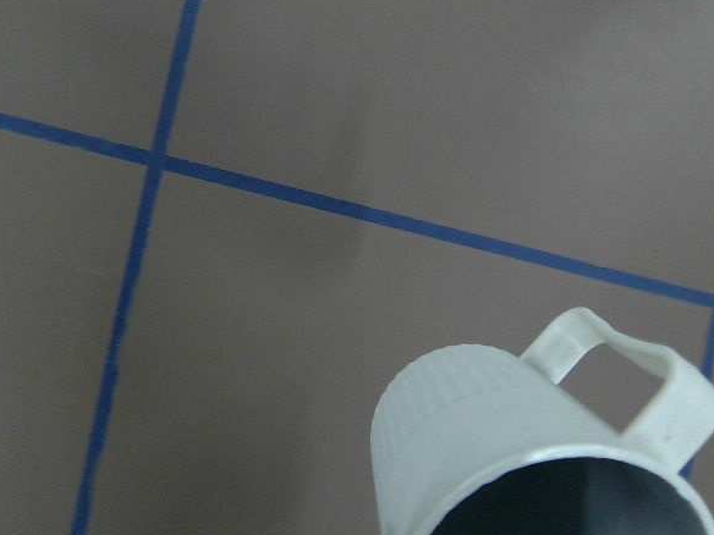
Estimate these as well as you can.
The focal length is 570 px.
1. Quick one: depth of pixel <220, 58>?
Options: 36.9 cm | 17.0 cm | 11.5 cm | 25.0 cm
36.9 cm
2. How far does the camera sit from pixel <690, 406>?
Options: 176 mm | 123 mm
176 mm
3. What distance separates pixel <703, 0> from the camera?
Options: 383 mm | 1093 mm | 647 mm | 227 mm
383 mm
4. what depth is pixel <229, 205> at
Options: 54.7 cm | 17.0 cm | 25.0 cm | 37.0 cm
37.0 cm
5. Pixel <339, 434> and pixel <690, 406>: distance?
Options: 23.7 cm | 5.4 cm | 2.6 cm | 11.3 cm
23.7 cm
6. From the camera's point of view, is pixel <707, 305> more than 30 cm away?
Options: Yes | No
Yes
